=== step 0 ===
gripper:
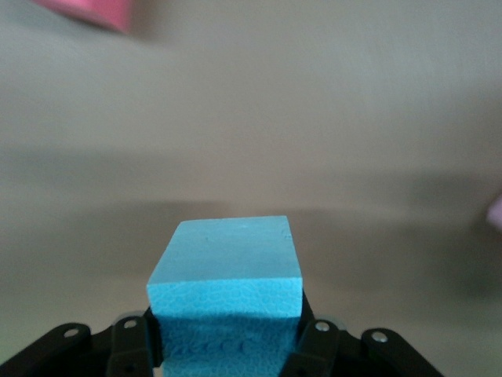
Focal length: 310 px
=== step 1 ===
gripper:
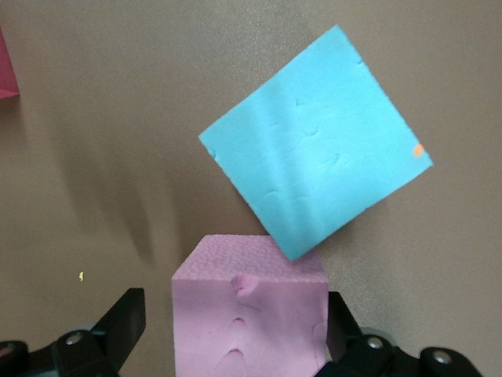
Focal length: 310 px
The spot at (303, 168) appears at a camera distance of 10.8 centimeters.
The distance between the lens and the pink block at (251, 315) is 11.8 centimeters.
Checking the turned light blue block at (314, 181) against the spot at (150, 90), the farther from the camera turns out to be the spot at (150, 90).
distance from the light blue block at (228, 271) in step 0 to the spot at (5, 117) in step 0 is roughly 25.1 centimeters
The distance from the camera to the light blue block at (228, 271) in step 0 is 11.8 centimeters.
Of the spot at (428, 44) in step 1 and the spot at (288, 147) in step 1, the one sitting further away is the spot at (428, 44) in step 1.
